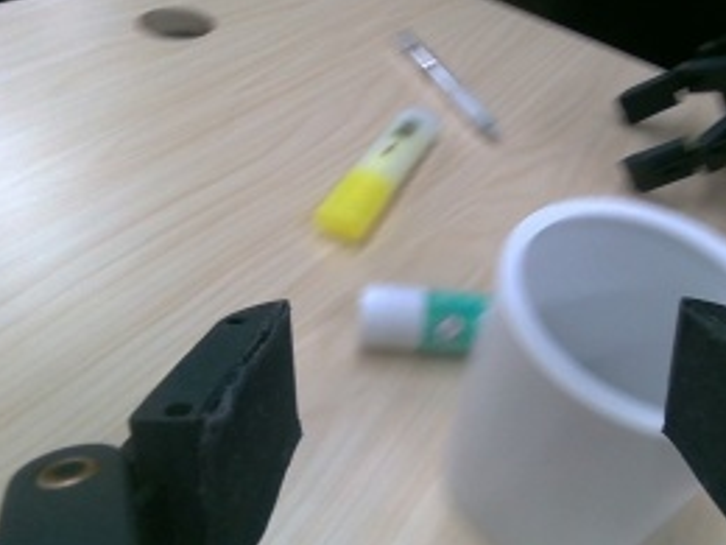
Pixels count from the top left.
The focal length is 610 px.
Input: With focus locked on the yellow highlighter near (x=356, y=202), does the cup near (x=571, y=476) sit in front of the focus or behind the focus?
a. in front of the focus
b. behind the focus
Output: a
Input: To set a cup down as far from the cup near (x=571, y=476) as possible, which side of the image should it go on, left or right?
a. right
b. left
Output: b
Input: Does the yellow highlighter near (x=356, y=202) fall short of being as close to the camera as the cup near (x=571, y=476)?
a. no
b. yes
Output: b
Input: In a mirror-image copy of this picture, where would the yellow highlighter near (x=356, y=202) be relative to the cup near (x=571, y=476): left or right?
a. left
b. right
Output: b
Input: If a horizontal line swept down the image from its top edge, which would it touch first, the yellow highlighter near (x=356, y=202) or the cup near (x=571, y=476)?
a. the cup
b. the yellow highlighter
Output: b
